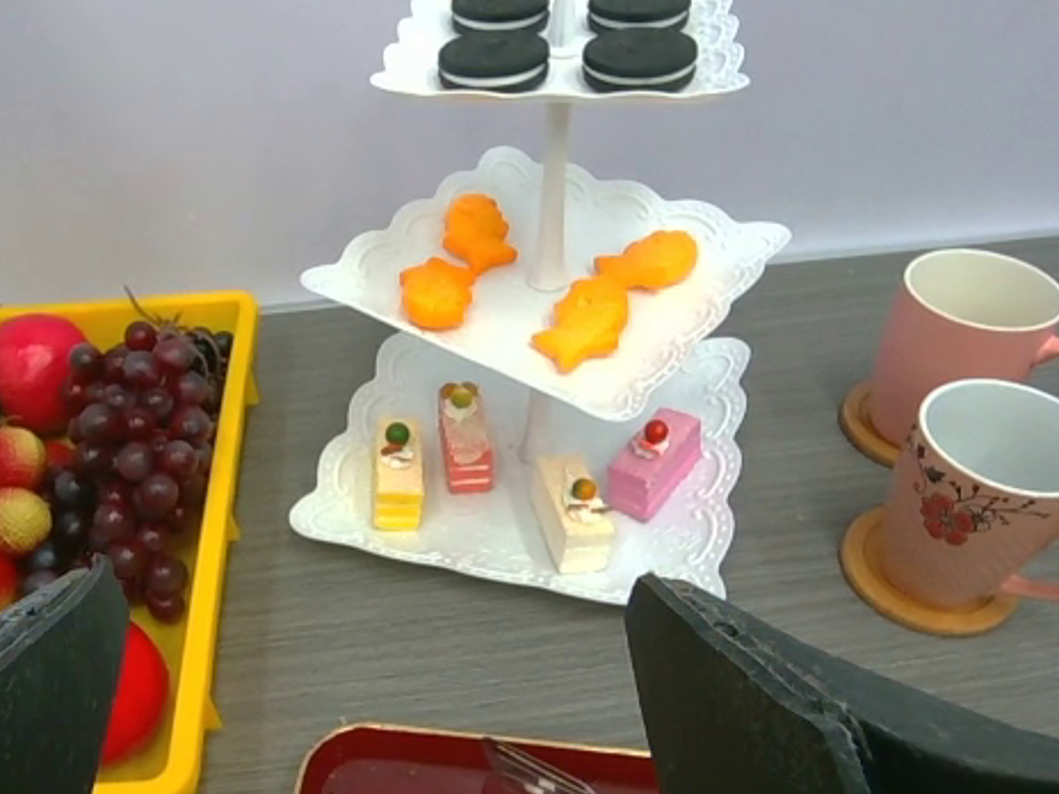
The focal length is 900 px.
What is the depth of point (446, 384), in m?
0.616
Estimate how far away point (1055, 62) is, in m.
0.654
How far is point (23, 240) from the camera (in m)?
0.679
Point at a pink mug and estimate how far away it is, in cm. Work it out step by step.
Position in the image: (1041, 457)
Edge pixels: (1005, 382), (1005, 592)
Apparent size = 592 - 382 = 210 px
Real size ≈ 10.6 cm
Distance from the camera = focal length * real size / apparent size = 900 * 10.6 / 210 = 45.4 cm
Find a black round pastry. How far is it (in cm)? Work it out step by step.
Position in the image: (478, 62)
Edge pixels: (439, 62), (546, 62)
Apparent size = 546 - 439 = 107 px
Real size ≈ 4.4 cm
Distance from the camera = focal length * real size / apparent size = 900 * 4.4 / 107 = 37.0 cm
